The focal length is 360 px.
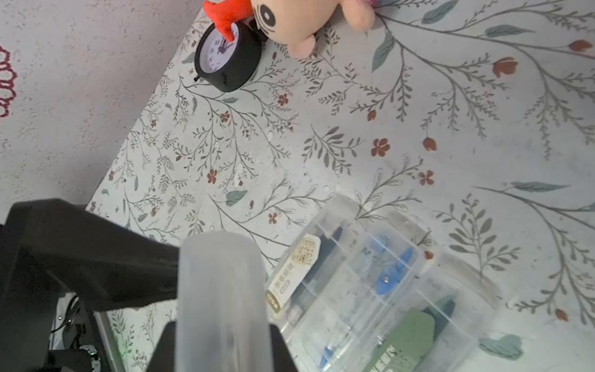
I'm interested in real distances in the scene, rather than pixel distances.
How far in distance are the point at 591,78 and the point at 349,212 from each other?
0.606ft

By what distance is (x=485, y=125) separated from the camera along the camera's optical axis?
0.998 ft

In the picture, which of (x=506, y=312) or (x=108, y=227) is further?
(x=506, y=312)

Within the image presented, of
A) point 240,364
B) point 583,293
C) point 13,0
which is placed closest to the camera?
point 240,364

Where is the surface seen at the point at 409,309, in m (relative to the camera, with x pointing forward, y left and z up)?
(0.289, -0.075, -0.080)

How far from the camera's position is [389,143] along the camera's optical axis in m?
0.339

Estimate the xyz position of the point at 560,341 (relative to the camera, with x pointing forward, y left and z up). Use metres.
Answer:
(0.260, -0.149, -0.082)

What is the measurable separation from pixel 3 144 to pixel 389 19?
610 millimetres

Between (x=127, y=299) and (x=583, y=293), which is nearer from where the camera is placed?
(x=127, y=299)

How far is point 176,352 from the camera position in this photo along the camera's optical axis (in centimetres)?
7.7

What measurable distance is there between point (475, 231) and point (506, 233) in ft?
0.058

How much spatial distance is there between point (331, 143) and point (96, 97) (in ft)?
1.520

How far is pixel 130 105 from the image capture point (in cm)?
63.4

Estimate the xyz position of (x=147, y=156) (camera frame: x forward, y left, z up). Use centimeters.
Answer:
(53.3, 23.9, 4.4)

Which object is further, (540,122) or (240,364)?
(540,122)

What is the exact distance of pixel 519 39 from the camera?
30.5 cm

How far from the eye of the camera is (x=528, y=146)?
0.289 metres

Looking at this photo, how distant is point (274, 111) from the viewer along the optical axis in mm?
416

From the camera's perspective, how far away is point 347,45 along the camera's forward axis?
1.264ft

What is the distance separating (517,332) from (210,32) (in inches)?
16.28

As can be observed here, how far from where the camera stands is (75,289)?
12.6 cm

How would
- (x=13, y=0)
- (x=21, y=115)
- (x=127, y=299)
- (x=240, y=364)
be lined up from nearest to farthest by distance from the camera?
(x=240, y=364) → (x=127, y=299) → (x=13, y=0) → (x=21, y=115)

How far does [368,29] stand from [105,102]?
0.485m
